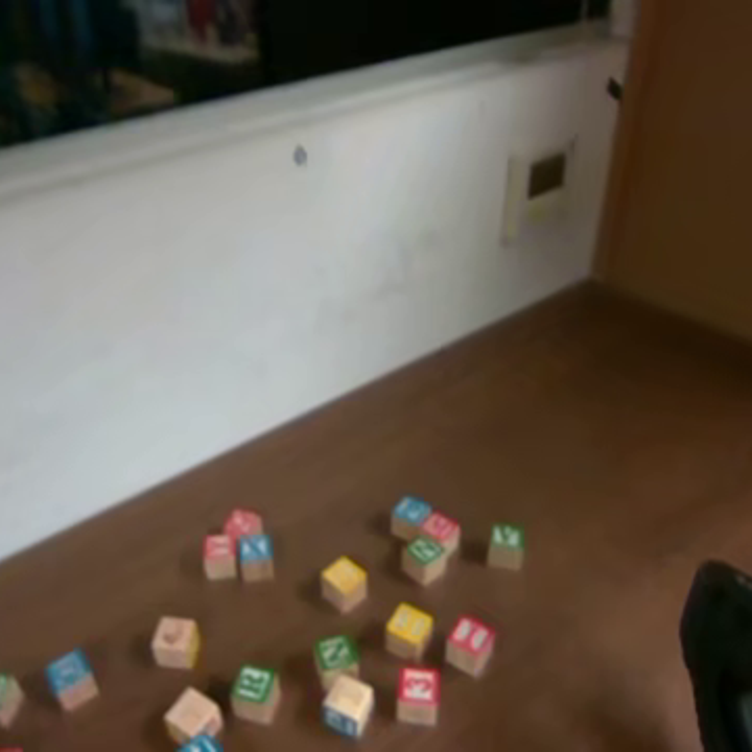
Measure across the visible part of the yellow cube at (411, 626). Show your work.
Physical size ≈ 4.3 cm
Endpoints: (397, 655), (419, 610)
Apparent size = √((419 - 397)² + (655 - 610)²) = 50 px
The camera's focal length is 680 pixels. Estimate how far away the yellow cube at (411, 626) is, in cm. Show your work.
Depth = focal length × physical size / apparent size = 680 × 4.3 / 50 = 58.5 cm
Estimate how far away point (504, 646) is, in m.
0.598
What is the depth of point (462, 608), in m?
0.633
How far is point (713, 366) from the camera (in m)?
0.930
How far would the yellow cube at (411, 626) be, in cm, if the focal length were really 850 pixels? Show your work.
Depth = focal length × physical size / apparent size = 850 × 4.3 / 50 = 73.1 cm
